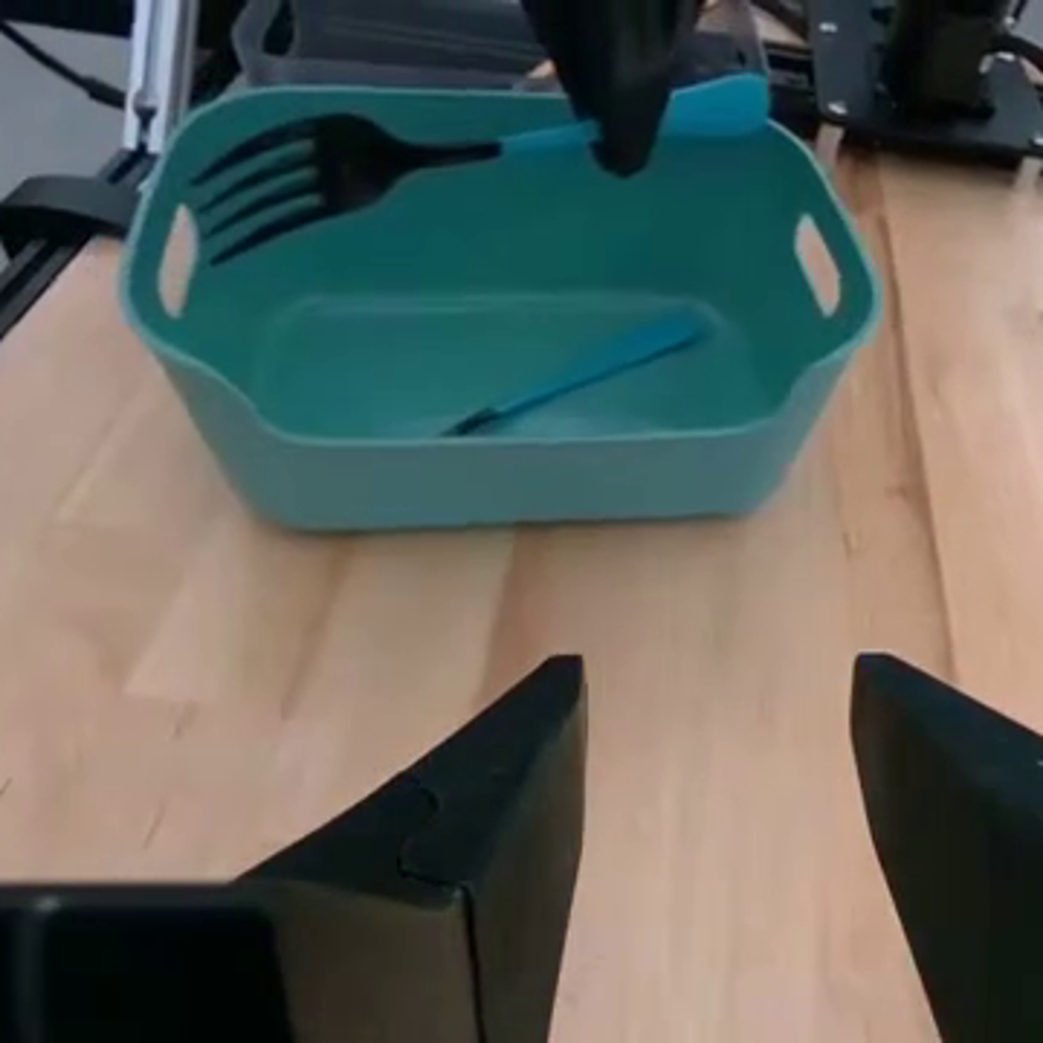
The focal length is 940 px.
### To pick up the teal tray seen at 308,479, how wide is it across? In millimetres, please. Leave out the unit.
202

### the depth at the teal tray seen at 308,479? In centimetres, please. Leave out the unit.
26.0

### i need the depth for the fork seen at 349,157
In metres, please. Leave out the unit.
0.323

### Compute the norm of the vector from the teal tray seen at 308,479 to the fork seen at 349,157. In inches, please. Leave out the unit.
5.2

